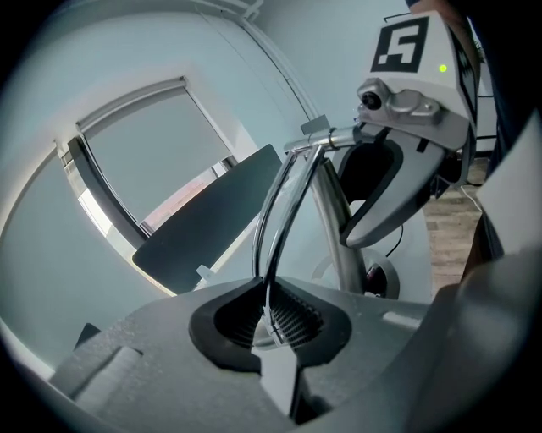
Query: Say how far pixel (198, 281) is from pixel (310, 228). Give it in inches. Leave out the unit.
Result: 17.5
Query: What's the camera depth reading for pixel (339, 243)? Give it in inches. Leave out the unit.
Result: 4.0
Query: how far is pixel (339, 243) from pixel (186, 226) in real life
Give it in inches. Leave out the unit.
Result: 18.2
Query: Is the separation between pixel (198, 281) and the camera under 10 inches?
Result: no
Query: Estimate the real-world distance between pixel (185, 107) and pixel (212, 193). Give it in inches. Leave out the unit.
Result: 27.1
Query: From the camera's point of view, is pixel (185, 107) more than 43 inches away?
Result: no
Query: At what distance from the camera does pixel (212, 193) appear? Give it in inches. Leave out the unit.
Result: 18.3
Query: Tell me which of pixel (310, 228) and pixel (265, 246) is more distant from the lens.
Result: pixel (265, 246)
